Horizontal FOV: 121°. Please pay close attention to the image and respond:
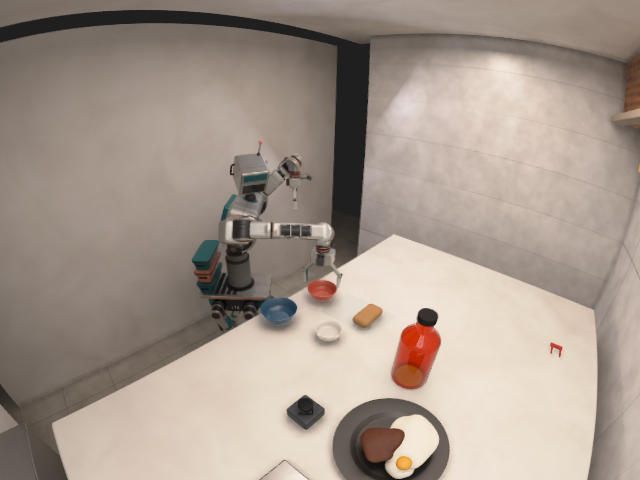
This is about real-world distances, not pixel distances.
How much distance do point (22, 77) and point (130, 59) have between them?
70.1cm

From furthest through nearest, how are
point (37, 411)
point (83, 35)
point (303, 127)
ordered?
1. point (303, 127)
2. point (37, 411)
3. point (83, 35)

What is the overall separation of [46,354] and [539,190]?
11.871ft

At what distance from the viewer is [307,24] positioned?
71.87 inches

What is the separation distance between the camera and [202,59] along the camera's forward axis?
1743mm

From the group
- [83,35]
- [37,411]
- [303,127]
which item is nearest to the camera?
[83,35]

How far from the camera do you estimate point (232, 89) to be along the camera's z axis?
6.611 feet

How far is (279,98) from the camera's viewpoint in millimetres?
2367

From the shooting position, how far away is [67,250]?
57.25 inches

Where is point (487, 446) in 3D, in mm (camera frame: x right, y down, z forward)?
(532, 655, 702)

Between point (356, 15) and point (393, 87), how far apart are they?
720 mm

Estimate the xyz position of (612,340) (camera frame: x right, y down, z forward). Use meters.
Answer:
(1.571, 0.540, 1.020)

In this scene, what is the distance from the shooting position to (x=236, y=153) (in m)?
2.250

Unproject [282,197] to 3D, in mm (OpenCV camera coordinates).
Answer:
(-348, -394, 2781)

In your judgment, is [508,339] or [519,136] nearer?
[508,339]

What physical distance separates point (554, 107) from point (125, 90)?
270.2 cm

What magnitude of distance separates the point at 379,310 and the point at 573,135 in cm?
167.0

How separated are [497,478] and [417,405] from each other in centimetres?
37.8

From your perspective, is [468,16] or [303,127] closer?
[468,16]

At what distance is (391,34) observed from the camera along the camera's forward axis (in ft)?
6.468

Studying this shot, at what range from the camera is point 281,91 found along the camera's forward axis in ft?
7.724

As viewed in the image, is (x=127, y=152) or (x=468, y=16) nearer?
(x=468, y=16)

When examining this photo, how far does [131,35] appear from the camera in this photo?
4.305 feet
